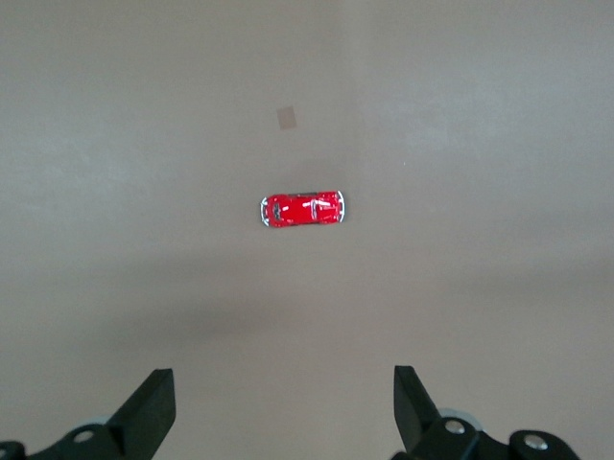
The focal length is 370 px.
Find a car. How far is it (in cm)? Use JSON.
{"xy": [293, 210], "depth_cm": 51.2}
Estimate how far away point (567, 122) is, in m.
0.51
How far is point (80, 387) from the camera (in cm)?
58.3
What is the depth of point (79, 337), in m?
0.57
